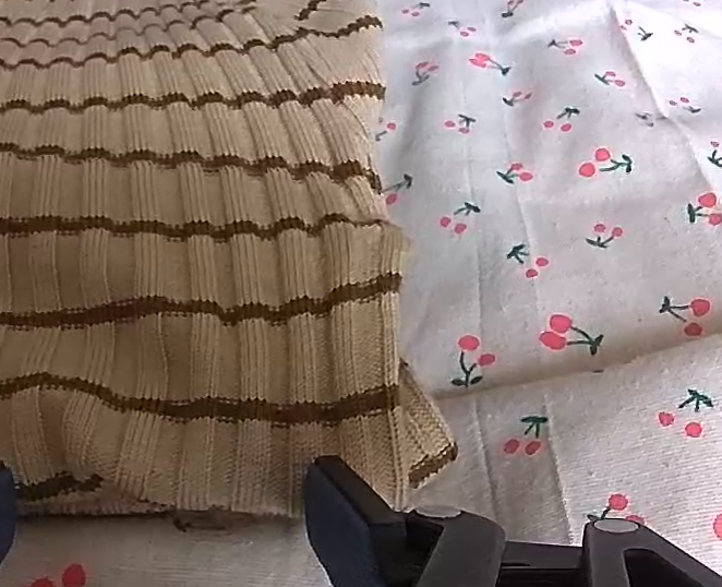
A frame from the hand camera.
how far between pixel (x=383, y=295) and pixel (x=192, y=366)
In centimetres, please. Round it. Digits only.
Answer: 4
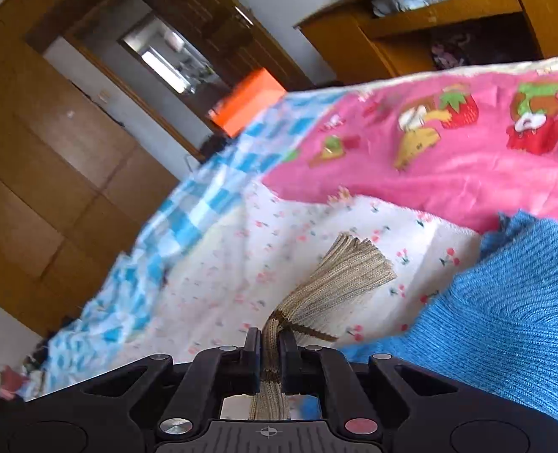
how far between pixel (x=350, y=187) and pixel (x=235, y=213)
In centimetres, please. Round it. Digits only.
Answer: 26
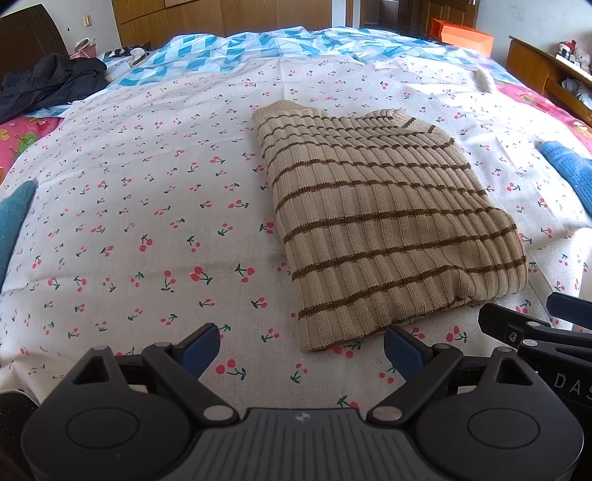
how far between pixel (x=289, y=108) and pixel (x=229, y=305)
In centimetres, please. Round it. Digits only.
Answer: 23
